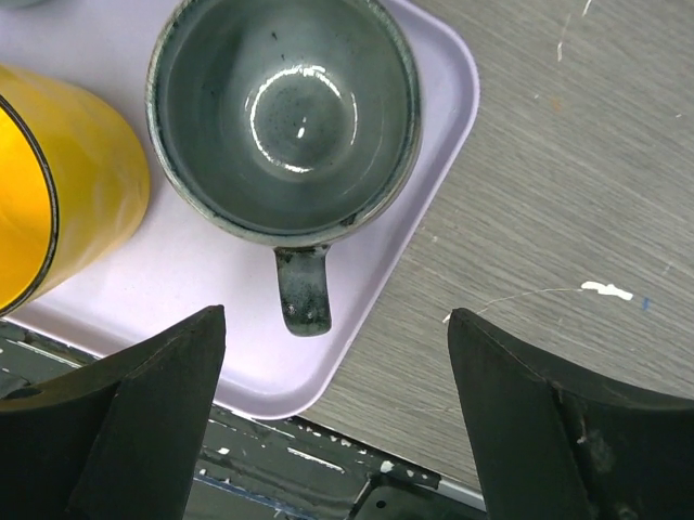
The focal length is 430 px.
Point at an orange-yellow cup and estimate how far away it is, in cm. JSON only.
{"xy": [73, 163], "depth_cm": 13.7}
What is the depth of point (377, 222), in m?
0.220
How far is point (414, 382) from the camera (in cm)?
25.0
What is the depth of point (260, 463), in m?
0.262
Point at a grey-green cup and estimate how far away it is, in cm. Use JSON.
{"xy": [285, 119], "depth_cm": 19.7}
